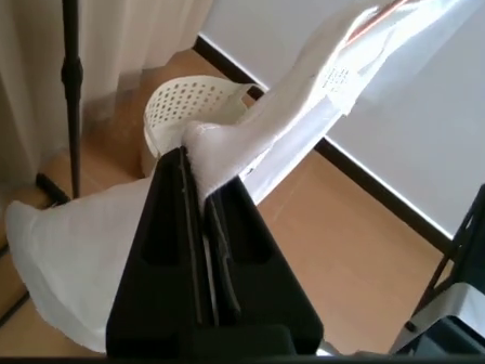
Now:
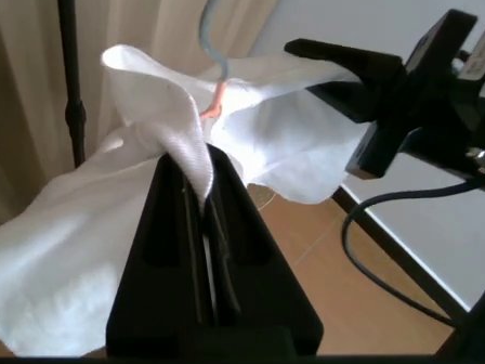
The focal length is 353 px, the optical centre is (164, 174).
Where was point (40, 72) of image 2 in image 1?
[15, 37]
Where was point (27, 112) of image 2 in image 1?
[6, 84]
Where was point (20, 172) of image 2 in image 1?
[1, 154]
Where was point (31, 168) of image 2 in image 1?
[13, 148]
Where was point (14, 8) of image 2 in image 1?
out of view
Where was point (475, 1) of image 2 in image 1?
out of view
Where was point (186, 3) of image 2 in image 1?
out of view
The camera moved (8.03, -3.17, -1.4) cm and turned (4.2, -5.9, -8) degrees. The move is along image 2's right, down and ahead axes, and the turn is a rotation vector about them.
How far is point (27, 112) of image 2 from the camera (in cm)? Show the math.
Same point in image 1: (6, 84)
Lens distortion: small
Without the rotation = (6, 84) rotated by (-4.2, 5.9, 8) degrees = (61, 96)
Shift in x = 61 - 27 = 34 px
Pixels from centre = 61 - 164 = -103 px
Depth = (focal length · move right - pixels from centre · move ahead) / shift = (353 · 8.03 - (-103) · (-1.4)) / 34 = (2834.59 - 144.2) / 34 = 2690.39 / 34 = 79.1 cm
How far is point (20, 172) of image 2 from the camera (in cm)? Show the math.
Same point in image 1: (1, 154)
Lens distortion: small
Without the rotation = (1, 154) rotated by (-4.2, 5.9, 8) degrees = (46, 161)
Shift in x = 46 - 20 = 26 px
Pixels from centre = 46 - 164 = -118 px
Depth = (focal length · move right - pixels from centre · move ahead) / shift = (353 · 8.03 - (-118) · (-1.4)) / 26 = (2834.59 - 165.2) / 26 = 2669.39 / 26 = 102.7 cm
